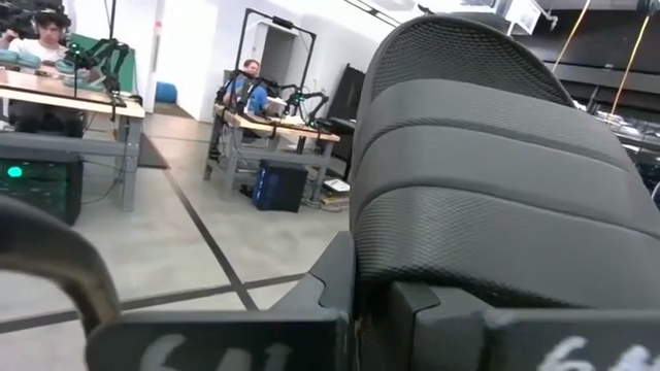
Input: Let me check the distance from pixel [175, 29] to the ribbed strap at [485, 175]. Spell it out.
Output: Six hundred thirty-five centimetres.
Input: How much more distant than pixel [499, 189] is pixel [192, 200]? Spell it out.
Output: Three hundred sixteen centimetres.
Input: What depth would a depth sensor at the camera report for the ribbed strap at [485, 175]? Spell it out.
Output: Nine centimetres.
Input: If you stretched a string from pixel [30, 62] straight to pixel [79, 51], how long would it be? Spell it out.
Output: Forty centimetres.
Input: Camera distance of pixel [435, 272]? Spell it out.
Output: Seven centimetres.
